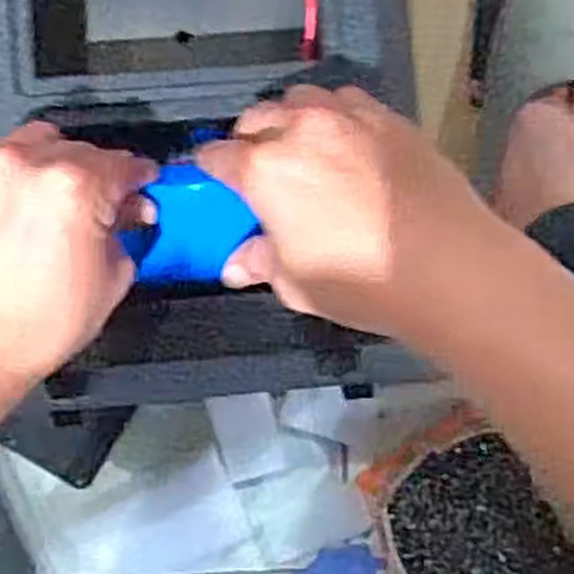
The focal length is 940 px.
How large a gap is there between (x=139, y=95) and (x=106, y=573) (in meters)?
0.434

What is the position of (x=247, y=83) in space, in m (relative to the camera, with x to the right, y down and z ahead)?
(-0.019, -0.097, 0.444)

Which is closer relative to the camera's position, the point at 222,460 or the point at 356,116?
the point at 356,116

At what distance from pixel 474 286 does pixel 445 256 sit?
15 mm

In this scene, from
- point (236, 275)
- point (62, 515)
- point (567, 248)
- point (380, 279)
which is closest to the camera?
point (380, 279)

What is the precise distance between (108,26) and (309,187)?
0.728 feet

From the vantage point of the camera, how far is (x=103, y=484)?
30.35 inches

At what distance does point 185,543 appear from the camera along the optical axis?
760mm

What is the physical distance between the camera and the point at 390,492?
2.404 feet

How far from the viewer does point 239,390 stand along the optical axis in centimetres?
73.6

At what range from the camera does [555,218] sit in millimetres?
645

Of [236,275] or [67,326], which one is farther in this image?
[236,275]

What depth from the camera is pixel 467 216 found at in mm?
359

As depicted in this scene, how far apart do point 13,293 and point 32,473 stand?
43.0cm

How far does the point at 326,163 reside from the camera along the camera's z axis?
360 mm

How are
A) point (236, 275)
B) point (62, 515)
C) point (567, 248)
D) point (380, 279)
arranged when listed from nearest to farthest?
point (380, 279) < point (236, 275) < point (567, 248) < point (62, 515)

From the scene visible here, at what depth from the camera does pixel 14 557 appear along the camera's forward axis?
0.751m

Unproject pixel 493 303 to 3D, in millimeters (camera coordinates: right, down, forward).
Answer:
(73, 5, 333)

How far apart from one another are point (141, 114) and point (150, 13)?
104mm

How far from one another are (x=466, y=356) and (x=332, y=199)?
0.077 meters

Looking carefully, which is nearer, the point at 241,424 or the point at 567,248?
the point at 567,248

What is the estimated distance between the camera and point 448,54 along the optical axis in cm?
75.7

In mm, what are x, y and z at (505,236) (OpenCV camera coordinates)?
(83, -19, 356)
